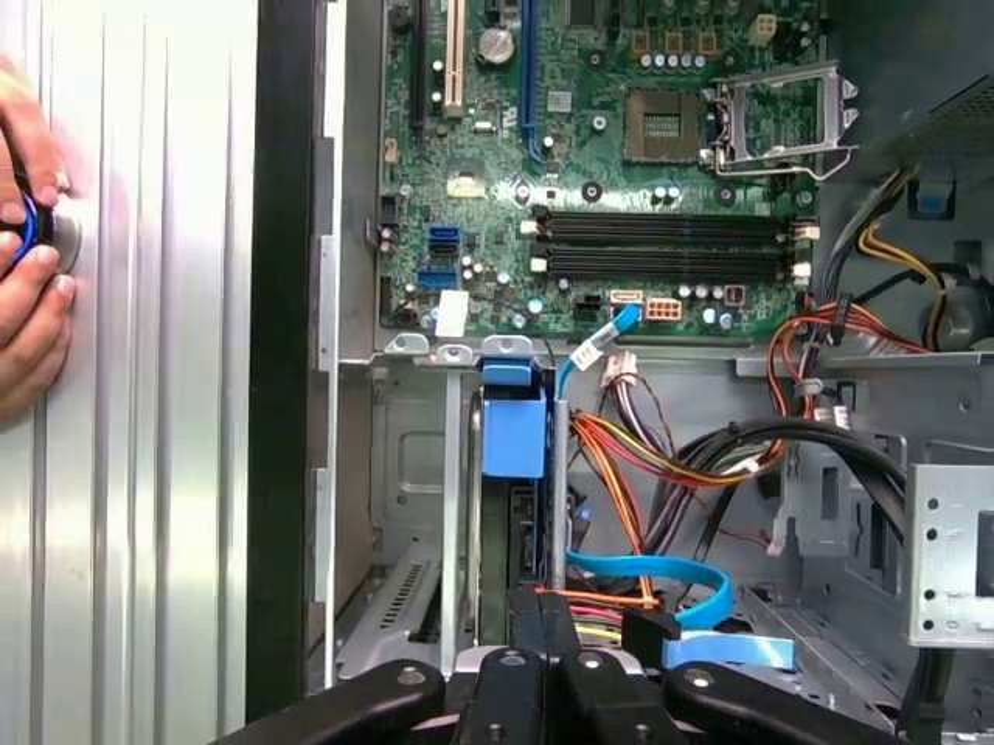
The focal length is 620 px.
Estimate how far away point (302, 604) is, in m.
0.196
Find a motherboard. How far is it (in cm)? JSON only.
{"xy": [581, 166], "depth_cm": 34.6}
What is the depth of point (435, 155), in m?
0.348
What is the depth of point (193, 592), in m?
0.376
